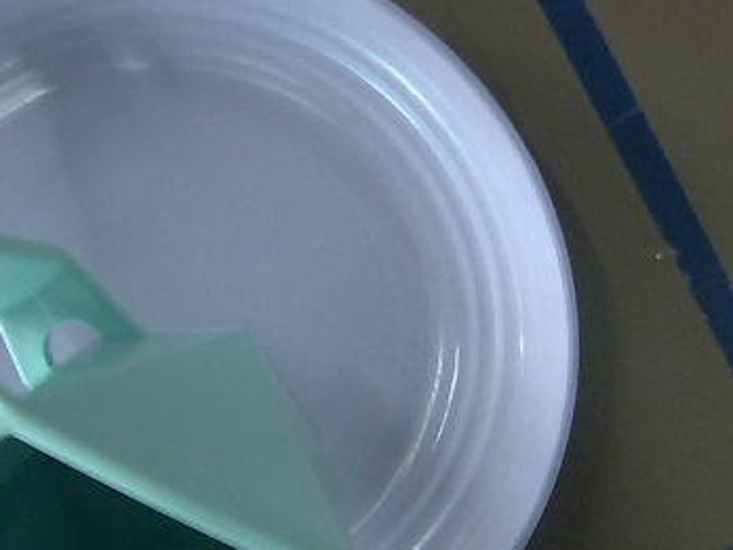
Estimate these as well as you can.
The plate at column 279, row 146 closer than 11 cm to the lens?
1. Yes 2. No
2
Depth to the cup at column 36, row 506, please.
1. 20 cm 2. 12 cm
1
What's the depth of the spot at pixel column 262, row 275 in this frame?
1. 25 cm 2. 54 cm 3. 37 cm 4. 79 cm
1
Depth reading at the spot at pixel column 464, row 253?
1. 39 cm 2. 25 cm 3. 15 cm 4. 62 cm
2
The spot at pixel column 85, row 439 is it farther from camera than the spot at pixel column 41, row 83?
1. Yes 2. No
2
